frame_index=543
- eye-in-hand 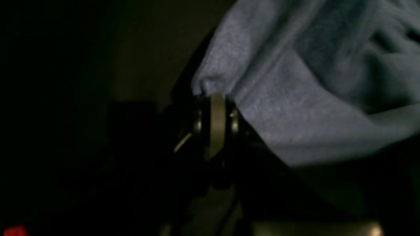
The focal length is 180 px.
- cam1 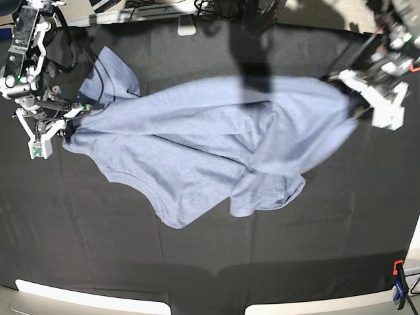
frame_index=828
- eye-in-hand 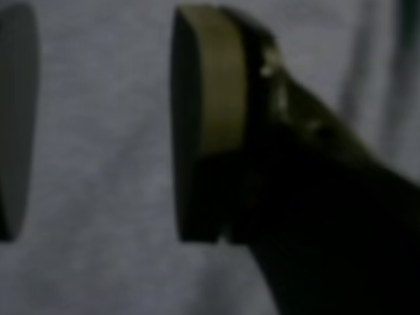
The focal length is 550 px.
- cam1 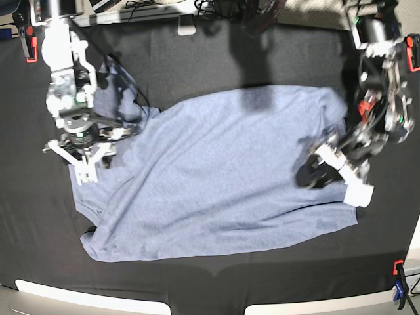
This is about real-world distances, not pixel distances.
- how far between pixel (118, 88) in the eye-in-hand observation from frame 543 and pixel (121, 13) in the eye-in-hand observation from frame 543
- approx. 0.088 metres
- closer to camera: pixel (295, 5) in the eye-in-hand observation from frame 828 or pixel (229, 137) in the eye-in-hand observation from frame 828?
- pixel (229, 137) in the eye-in-hand observation from frame 828
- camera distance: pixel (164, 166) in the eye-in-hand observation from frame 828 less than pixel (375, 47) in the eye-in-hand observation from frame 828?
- yep
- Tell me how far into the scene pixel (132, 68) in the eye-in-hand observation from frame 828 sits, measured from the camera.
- approx. 0.227 metres
